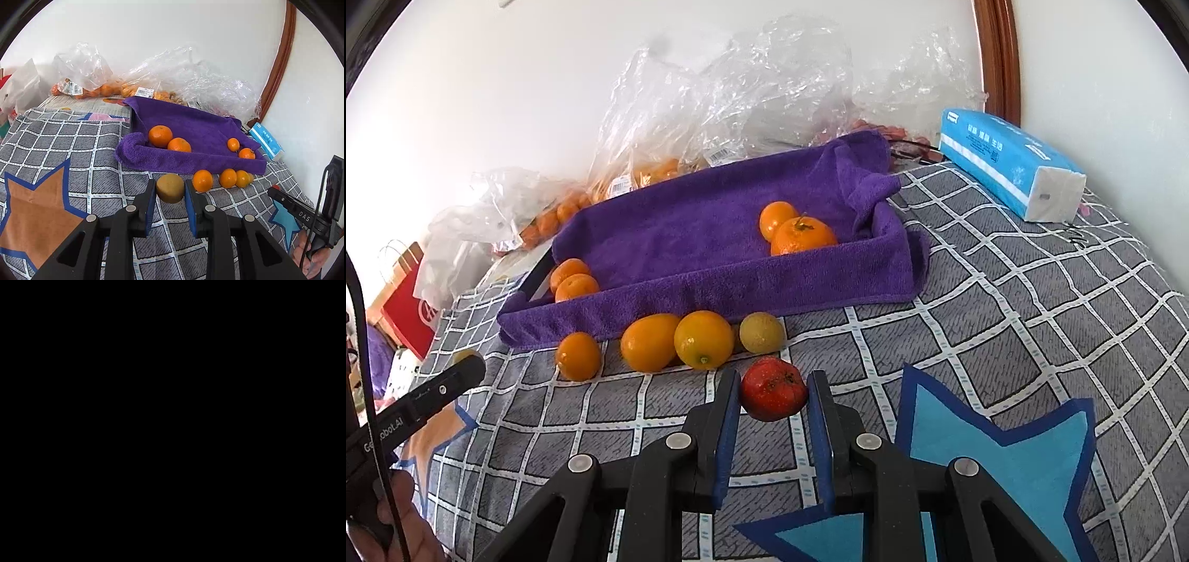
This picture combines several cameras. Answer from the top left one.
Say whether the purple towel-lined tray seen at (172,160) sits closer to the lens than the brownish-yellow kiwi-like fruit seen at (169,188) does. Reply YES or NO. NO
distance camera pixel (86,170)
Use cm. 14.5 cm
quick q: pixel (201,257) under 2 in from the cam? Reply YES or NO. NO
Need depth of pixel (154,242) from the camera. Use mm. 109 mm
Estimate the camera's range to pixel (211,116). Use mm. 395 mm
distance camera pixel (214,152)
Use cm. 28.1 cm
